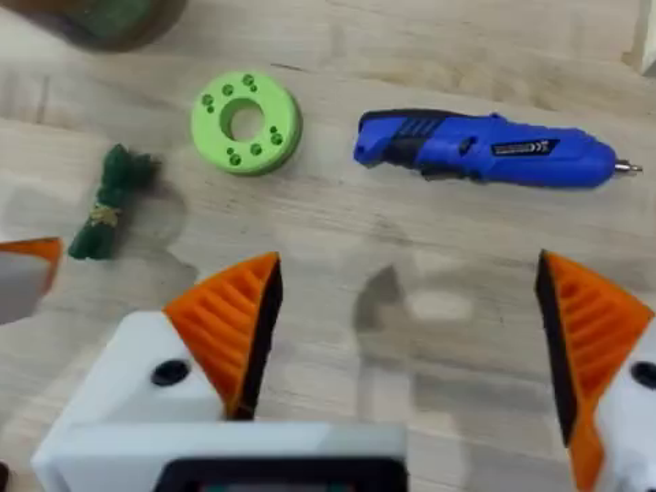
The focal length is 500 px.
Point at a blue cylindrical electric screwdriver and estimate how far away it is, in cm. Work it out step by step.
Location: (487, 146)
Endpoints: (355, 138), (617, 158)
Span in pixels = sqrt((617 - 355)^2 + (158 - 138)^2) = 263 px
Physical span ≈ 20.2 cm
Distance from the camera = focal length * physical span / span in pixels = 500 * 20.2 / 263 = 38.4 cm
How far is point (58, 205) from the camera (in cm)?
43.8
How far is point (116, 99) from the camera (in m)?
0.445
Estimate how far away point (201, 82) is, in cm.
44.3
